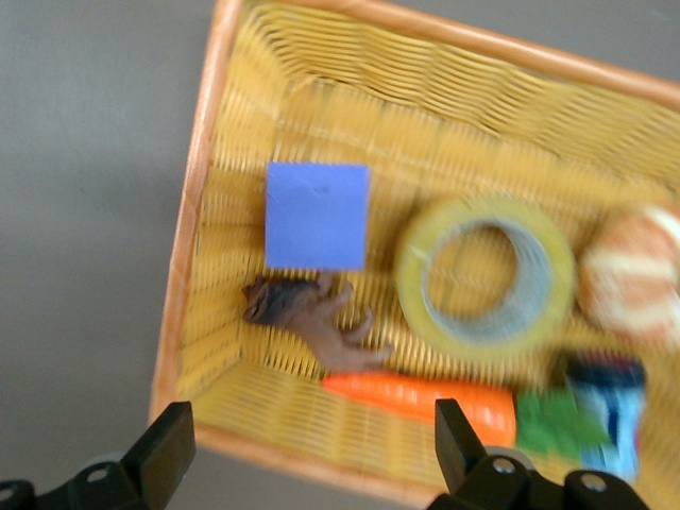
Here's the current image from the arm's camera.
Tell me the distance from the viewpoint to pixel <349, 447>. Somewhere near 0.283 m.
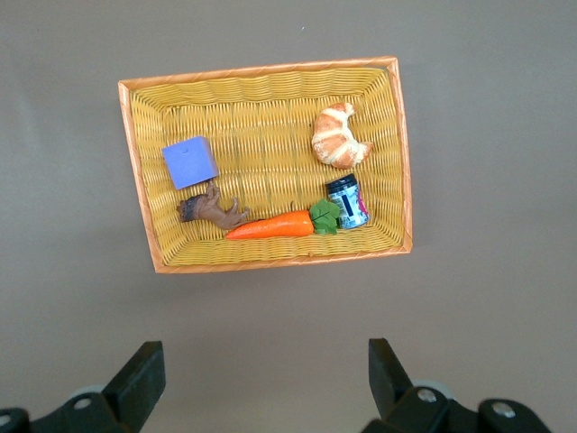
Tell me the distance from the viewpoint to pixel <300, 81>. Somewhere near 0.506 m.
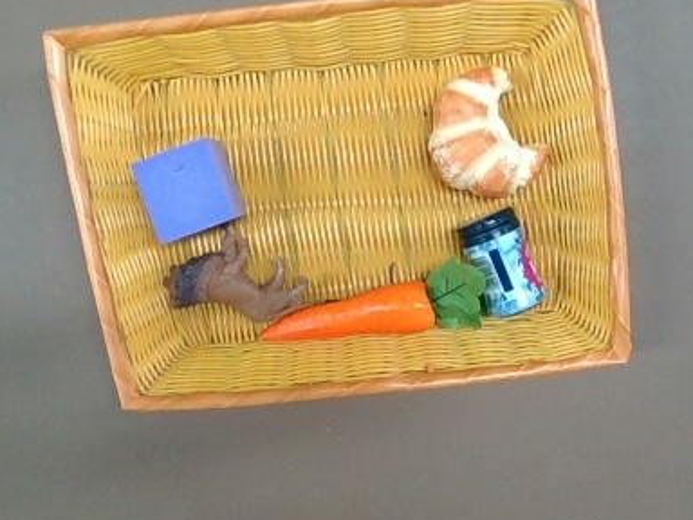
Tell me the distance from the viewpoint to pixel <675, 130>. Somewhere near 0.548 m.
